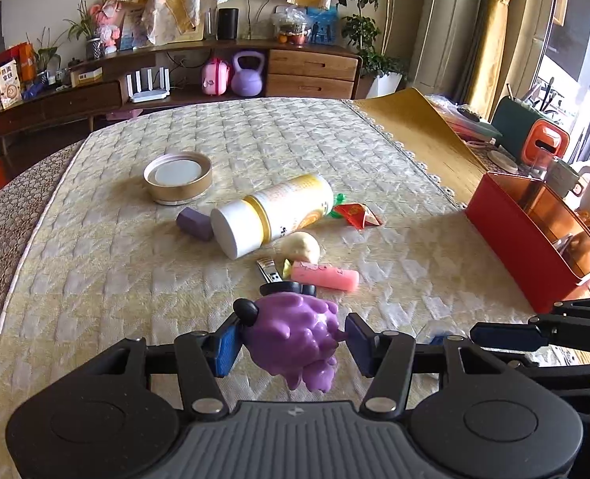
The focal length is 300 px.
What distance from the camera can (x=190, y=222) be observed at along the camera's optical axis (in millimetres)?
251

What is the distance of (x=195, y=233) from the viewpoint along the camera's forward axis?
254 millimetres

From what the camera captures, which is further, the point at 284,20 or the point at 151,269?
the point at 284,20

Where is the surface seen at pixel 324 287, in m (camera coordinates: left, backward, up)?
(-0.023, -0.232, -0.038)

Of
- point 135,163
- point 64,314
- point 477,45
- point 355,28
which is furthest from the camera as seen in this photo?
point 355,28

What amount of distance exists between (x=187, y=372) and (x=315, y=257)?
0.570ft

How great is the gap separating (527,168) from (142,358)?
30.10 inches

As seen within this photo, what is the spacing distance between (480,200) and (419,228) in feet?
0.32

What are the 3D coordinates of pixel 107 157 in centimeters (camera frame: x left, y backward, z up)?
(26.8, -34.9, 11.9)

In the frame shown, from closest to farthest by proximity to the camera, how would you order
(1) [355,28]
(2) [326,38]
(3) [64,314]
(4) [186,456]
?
(4) [186,456] → (3) [64,314] → (1) [355,28] → (2) [326,38]

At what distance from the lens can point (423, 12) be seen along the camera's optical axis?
4.152ft

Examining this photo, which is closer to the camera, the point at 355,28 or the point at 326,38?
the point at 355,28

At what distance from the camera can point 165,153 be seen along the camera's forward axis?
1.196ft

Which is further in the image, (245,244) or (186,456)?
(245,244)

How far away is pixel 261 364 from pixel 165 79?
5.998 ft

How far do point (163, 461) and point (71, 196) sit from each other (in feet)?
1.18

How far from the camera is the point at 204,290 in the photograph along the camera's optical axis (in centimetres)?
21.8

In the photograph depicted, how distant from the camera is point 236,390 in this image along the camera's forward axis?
165 millimetres

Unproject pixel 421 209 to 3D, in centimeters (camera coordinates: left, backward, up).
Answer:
(-15.2, -33.3, 3.7)

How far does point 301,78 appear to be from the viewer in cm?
145.6

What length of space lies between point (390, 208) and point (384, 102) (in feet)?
1.32

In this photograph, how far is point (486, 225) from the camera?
0.30 metres

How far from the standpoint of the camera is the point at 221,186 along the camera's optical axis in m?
0.32
